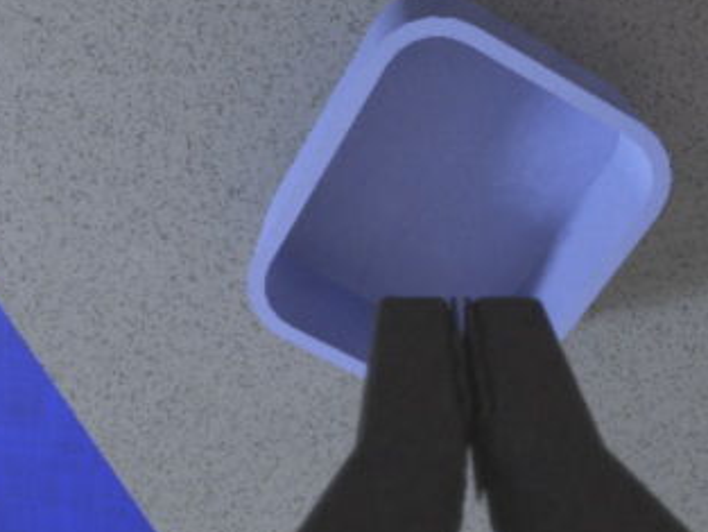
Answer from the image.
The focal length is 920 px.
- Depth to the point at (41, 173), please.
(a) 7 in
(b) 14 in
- b
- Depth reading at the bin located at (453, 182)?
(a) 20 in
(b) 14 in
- b
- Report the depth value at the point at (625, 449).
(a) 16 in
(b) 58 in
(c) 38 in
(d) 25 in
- a
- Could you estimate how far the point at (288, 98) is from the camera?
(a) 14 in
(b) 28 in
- a
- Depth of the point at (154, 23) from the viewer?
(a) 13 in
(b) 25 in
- a
